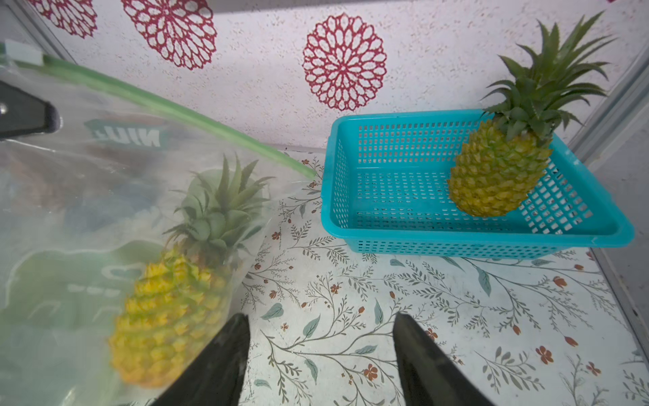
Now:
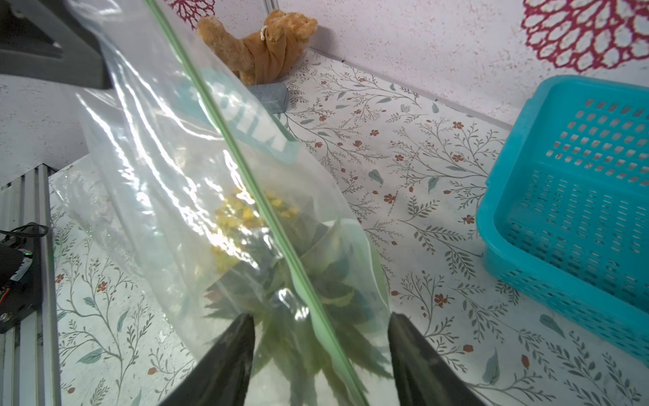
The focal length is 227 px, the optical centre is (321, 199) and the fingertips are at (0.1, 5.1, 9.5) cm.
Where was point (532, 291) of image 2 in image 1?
[377, 249]
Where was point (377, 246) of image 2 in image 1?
[279, 277]
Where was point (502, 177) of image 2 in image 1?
[327, 188]
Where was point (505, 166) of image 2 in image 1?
[328, 182]
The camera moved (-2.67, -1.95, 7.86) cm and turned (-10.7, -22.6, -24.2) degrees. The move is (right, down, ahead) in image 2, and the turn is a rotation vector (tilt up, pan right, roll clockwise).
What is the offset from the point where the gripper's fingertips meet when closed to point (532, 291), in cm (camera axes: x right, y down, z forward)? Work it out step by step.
Same point in image 1: (377, 249)
Lens distortion: small
Without the rotation = (377, 249) rotated by (10.7, 22.6, 24.2) degrees = (459, 253)
Shift in x = 459 − 532 = -73 px
Pixels from centre = 459 − 321 = 138 px
Depth = (focal length × move right − pixels from centre × move ahead) / shift = (227 × (-2.67) − 138 × 7.86) / (-73) = (-606.09 − 1084.68) / (-73) = -1690.77 / (-73) = 23.2 cm
Right of the camera ≈ 21.7 cm
Down from the camera ≈ 8.9 cm
From the fingertips = (right, down, depth) − fingertips = (21.7, 8.9, 23.2) − (0.1, 5.1, 9.5) = (21.6, 3.8, 13.7) cm
Would the fingertips close on that exact spot? no
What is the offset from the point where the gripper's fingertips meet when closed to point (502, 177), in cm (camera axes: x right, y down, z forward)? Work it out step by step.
Same point in image 1: (327, 188)
Lens distortion: small
Without the rotation = (327, 188) rotated by (10.7, 22.6, 24.2) degrees = (436, 167)
Shift in x = 436 − 502 = -66 px
Pixels from centre = 436 − 321 = 115 px
Depth = (focal length × move right − pixels from centre × move ahead) / shift = (227 × (-2.67) − 115 × 7.86) / (-66) = (-606.09 − 903.9) / (-66) = -1509.99 / (-66) = 22.9 cm
Right of the camera ≈ 18.3 cm
Down from the camera ≈ -2.0 cm
From the fingertips = (right, down, depth) − fingertips = (18.3, -2.0, 22.9) − (0.1, 5.1, 9.5) = (18.2, -7.1, 13.4) cm
Would the fingertips close on that exact spot? no
